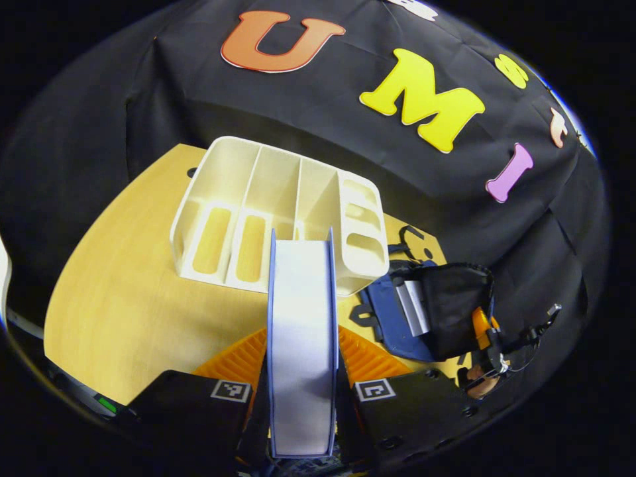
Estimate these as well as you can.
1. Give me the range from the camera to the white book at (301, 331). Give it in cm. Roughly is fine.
Approx. 11 centimeters
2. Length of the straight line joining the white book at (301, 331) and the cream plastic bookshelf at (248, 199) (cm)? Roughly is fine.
Approx. 39 centimeters
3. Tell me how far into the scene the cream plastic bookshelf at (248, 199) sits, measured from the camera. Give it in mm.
Approx. 432 millimeters
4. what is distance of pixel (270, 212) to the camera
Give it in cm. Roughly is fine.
Approx. 48 centimeters
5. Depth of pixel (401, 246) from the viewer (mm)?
Approx. 641 millimeters
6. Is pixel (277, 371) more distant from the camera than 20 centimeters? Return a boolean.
False
